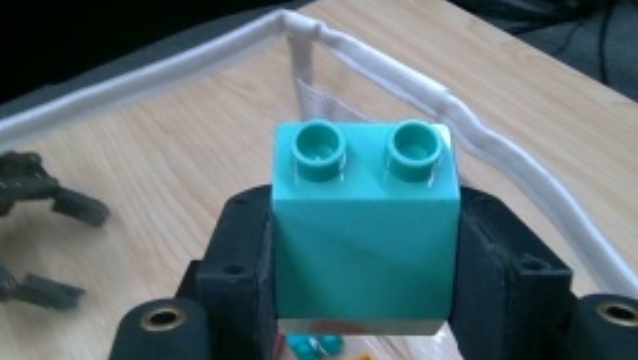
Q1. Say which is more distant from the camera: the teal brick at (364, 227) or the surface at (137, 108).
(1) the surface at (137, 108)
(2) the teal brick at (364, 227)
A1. 1

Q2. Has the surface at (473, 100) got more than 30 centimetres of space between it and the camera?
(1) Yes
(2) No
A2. 1

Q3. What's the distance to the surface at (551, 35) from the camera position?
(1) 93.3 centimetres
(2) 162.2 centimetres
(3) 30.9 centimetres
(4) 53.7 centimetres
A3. 2

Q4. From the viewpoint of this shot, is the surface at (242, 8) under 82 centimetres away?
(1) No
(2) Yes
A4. 1

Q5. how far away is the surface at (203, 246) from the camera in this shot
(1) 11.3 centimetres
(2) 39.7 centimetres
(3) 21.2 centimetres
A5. 2

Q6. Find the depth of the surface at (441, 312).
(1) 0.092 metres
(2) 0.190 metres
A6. 1

